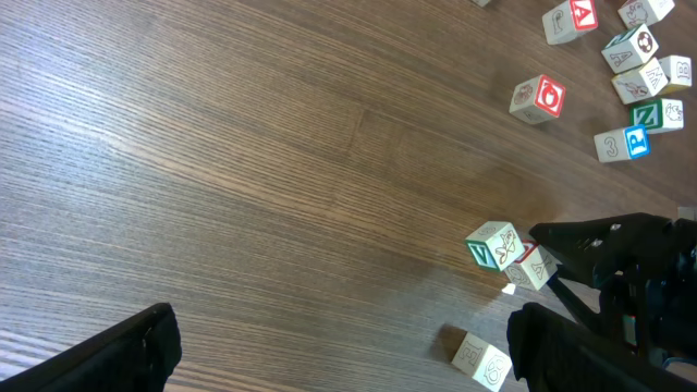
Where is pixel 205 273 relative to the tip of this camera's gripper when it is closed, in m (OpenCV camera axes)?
(-0.100, 0.020, 0.152)

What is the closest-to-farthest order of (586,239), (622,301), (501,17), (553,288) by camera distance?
(622,301), (586,239), (553,288), (501,17)

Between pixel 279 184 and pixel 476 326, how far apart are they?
21.1cm

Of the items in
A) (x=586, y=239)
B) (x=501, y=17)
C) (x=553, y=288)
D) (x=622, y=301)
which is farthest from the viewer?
(x=501, y=17)

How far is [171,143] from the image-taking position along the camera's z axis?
0.245 m

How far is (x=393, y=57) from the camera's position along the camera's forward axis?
29.9cm

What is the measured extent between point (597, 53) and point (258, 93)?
35.4cm

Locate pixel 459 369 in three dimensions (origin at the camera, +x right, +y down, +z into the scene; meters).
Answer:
(0.096, 0.149, 0.304)

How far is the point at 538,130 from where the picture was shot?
341mm

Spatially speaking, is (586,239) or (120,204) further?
(586,239)

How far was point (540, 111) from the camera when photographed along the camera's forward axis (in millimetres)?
309

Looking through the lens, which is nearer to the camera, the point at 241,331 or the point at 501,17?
the point at 241,331

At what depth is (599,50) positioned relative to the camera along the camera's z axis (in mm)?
371

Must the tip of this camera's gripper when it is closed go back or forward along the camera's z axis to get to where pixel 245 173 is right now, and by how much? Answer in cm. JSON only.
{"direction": "forward", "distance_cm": 16.3}

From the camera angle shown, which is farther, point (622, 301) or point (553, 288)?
point (553, 288)

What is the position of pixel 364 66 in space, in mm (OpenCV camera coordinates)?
(13, -107, 290)

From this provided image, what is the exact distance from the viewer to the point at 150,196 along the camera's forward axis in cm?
24.0

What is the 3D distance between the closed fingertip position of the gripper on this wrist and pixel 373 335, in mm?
203

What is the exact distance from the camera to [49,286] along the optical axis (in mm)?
220

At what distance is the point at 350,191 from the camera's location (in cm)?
28.2

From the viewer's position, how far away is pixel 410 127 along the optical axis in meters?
0.300

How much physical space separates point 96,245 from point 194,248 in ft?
0.196

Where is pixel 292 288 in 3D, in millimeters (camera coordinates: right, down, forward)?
(-42, 68, 265)

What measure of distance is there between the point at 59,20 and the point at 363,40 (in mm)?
211

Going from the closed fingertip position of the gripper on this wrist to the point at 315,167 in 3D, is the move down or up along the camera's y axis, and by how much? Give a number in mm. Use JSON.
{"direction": "up", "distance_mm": 57}

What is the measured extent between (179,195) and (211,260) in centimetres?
5.1

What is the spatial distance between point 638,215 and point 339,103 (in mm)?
233
